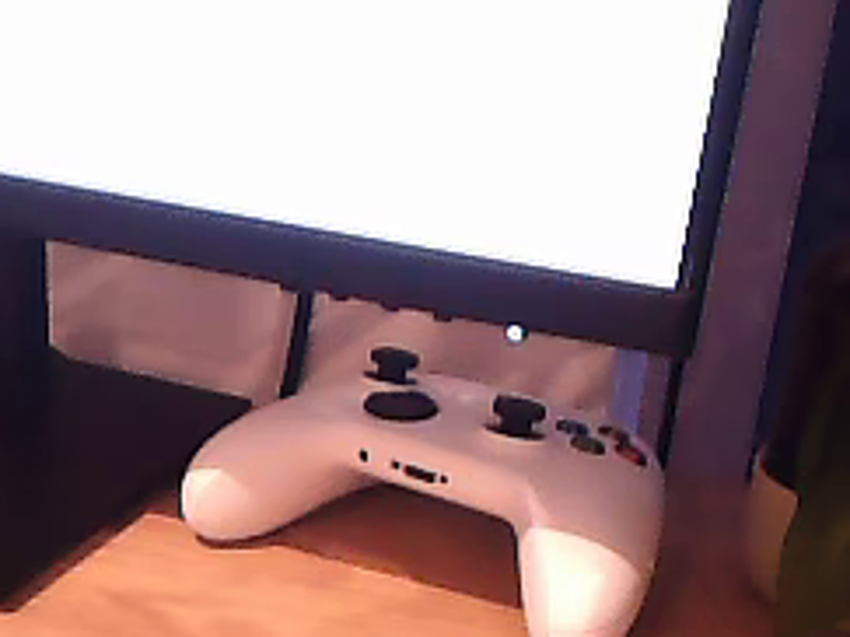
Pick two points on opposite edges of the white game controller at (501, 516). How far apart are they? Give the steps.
Actual size: about 14.5 cm
Edges: (238, 419), (652, 572)
Size in the image = sqrt((652 - 238)^2 + (572 - 419)^2) = 441 px
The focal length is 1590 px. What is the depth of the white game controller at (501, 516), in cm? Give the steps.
Distance from the camera = focal length * actual size / size in the image = 1590 * 14.5 / 441 = 52.3 cm
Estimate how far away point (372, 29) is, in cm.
40.3
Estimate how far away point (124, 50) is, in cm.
43.7
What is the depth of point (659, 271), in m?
0.39
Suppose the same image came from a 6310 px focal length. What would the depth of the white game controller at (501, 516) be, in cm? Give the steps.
Distance from the camera = focal length * actual size / size in the image = 6310 * 14.5 / 441 = 207.5 cm
